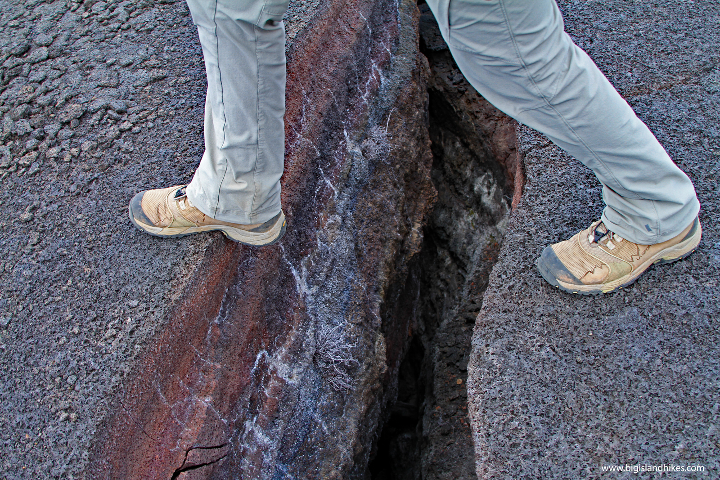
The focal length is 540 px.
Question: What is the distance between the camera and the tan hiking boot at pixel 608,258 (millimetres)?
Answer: About 959 mm from the camera.

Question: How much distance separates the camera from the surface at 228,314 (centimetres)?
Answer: About 108.2 cm from the camera.

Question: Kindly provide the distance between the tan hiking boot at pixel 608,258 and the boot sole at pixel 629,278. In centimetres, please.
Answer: About 5.7 cm apart.

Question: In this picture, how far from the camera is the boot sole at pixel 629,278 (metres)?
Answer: Roughly 0.971 m from the viewpoint.

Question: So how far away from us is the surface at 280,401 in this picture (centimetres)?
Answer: About 106.1 cm from the camera.

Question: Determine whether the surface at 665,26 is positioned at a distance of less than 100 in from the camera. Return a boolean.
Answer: true

